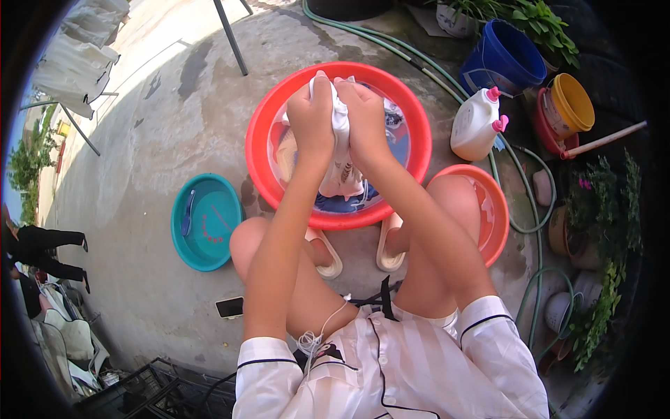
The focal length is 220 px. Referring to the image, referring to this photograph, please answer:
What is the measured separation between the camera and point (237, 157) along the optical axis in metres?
0.833

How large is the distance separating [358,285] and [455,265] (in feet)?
1.733

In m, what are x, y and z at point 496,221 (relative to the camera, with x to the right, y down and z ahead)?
(0.611, 0.051, 0.616)

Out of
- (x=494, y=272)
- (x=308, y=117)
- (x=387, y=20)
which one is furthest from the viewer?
(x=387, y=20)

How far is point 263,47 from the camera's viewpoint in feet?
2.985

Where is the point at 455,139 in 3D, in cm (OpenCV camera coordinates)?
(48.5, -26.1, 70.3)

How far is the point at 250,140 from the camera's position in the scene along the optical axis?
0.642 metres

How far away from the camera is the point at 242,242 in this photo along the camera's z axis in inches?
11.31

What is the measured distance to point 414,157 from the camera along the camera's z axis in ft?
2.036

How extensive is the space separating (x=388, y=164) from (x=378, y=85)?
591 mm

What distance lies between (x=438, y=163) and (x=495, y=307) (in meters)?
0.670

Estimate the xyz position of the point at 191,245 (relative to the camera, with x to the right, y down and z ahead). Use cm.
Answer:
(-56.7, 15.7, 73.1)

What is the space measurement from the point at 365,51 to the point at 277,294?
1069 mm

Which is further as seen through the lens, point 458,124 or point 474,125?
point 458,124

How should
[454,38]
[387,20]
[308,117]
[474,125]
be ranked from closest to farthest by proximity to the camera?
[308,117]
[474,125]
[454,38]
[387,20]

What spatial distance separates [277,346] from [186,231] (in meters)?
0.739

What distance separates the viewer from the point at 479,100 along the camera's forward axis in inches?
22.17

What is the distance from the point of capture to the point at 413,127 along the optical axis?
63.1 centimetres

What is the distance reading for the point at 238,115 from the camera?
87.6 cm

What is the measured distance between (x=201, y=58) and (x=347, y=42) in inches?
37.46

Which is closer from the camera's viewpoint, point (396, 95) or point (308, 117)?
point (308, 117)

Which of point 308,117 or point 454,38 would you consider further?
point 454,38

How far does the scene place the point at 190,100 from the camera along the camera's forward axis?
3.004 ft
